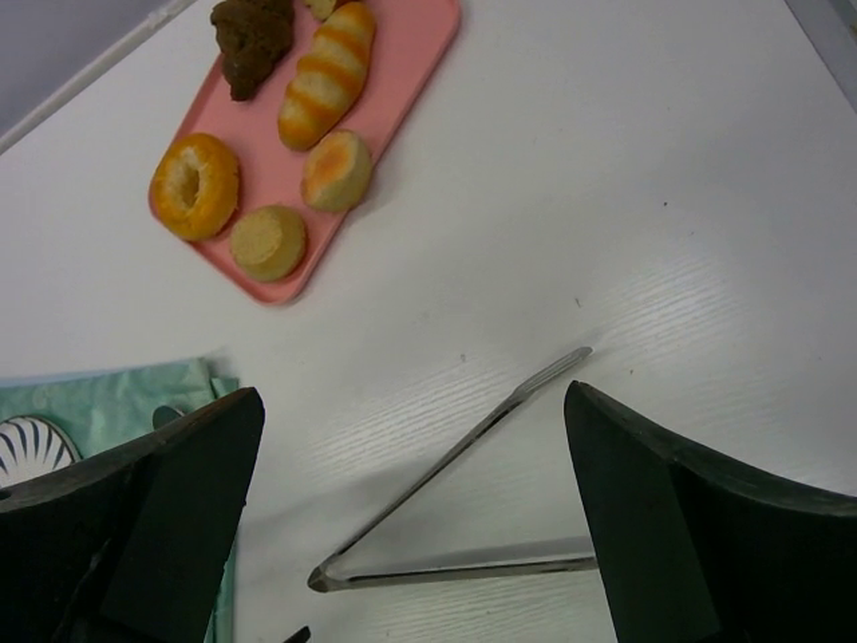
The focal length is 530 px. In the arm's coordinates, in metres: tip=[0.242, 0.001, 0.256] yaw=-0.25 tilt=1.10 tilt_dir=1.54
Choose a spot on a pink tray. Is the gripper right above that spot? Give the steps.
Pink tray: at (418, 30)
Going straight down, the gripper lands at: (563, 410)
Offset right in the picture ≈ -0.097 m
Offset up in the picture ≈ 0.313 m
Picture right, in the arm's axes = (cos(yaw), sin(yaw)) = (cos(-0.25), sin(-0.25)) = (0.969, -0.247)
Picture up, in the arm's axes = (-sin(yaw), cos(yaw)) = (0.247, 0.969)
Move = offset right × picture right + offset up × picture up = -0.097 × (0.969, -0.247) + 0.313 × (0.247, 0.969) = (-0.017, 0.327) m
Target = tip + move = (0.242, 0.001) + (-0.017, 0.327) = (0.225, 0.328) m
Length of the move = √((-0.017)² + 0.327²) = 0.327 m
Lined up (within 0.02 m)? 0.327 ≥ 0.02, so no
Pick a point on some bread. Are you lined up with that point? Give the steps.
Bread: at (328, 81)
Going straight down, the gripper lands at: (563, 410)
Offset right in the picture ≈ -0.163 m
Offset up in the picture ≈ 0.265 m
Picture right, in the arm's axes = (cos(yaw), sin(yaw)) = (cos(-0.25), sin(-0.25)) = (0.969, -0.247)
Picture up, in the arm's axes = (-sin(yaw), cos(yaw)) = (0.247, 0.969)
Move = offset right × picture right + offset up × picture up = -0.163 × (0.969, -0.247) + 0.265 × (0.247, 0.969) = (-0.092, 0.297) m
Target = tip + move = (0.242, 0.001) + (-0.092, 0.297) = (0.150, 0.298) m
Length of the move = √((-0.092)² + 0.297²) = 0.311 m
Lined up (within 0.02 m)? 0.311 ≥ 0.02, so no
